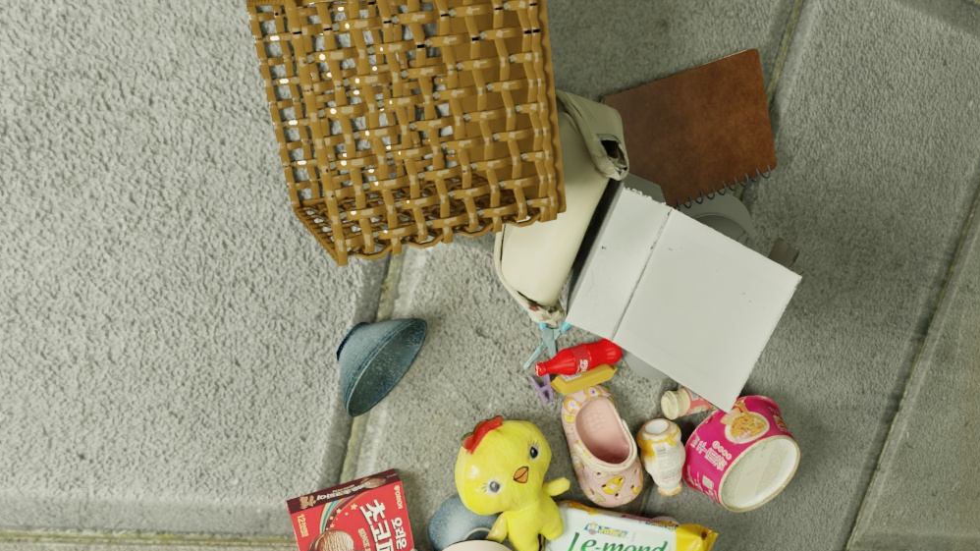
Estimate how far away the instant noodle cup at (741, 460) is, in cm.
130.0
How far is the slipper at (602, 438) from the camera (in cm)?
121.3
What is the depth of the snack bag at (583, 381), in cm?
118.0
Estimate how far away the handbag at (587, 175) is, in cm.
100.5
